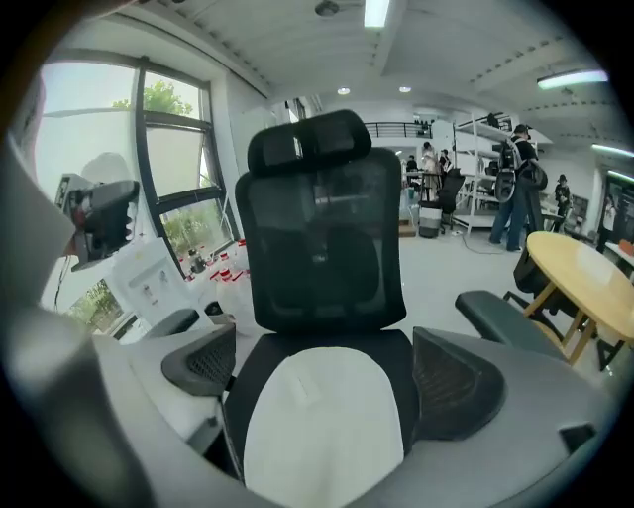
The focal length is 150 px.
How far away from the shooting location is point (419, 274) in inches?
51.71

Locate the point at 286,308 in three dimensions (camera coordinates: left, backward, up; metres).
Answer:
(0.102, -0.451, -0.157)

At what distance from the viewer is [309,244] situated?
1.372ft

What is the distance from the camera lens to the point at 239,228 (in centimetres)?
185.7

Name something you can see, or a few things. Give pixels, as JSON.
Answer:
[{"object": "black mesh office chair", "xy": [322, 249]}, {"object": "white cushion", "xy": [326, 430]}]

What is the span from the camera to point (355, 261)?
1.312ft

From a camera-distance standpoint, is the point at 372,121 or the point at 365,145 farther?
the point at 372,121

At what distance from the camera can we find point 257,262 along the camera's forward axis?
0.45 meters

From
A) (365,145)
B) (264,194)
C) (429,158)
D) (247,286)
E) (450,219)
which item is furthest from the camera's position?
(429,158)

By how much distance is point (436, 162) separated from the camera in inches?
103.54

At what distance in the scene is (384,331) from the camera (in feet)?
1.38

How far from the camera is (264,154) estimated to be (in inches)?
14.98

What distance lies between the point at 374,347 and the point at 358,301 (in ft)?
0.47

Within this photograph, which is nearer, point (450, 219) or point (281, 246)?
point (281, 246)

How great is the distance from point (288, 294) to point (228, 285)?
61.8cm

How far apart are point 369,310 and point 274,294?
0.29 m

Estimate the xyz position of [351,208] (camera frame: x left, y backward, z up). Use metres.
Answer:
(-0.086, -0.393, 0.133)

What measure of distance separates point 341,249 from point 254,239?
270 mm
